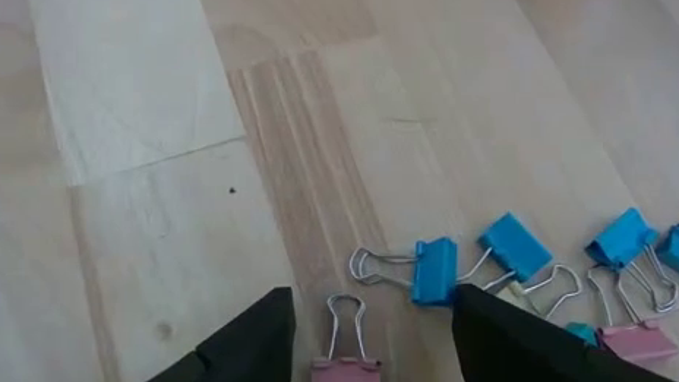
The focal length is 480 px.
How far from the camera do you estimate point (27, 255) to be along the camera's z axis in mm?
109

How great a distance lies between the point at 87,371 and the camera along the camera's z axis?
4.02 inches

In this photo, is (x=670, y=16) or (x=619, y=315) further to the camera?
(x=670, y=16)

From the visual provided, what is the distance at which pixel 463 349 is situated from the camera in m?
0.097

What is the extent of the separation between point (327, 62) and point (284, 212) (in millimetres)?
46

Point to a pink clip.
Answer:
[344, 378]

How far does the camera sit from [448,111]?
135 millimetres

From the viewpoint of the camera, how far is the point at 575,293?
0.119 metres

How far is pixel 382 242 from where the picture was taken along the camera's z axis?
0.394 ft

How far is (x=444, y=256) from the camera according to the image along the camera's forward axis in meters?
0.113

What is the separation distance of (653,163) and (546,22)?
0.171 ft

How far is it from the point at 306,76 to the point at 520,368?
0.305 ft

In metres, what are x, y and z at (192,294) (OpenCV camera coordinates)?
(-0.035, 0.025, 0.110)

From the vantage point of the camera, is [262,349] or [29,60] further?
[29,60]

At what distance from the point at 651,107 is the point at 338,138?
9.3 cm

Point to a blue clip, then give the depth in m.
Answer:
(435,270), 0.113 m

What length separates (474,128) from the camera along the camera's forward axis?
134mm

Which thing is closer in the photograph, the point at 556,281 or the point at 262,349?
the point at 262,349

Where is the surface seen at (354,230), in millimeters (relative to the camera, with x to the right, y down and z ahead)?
(4, 10, 120)
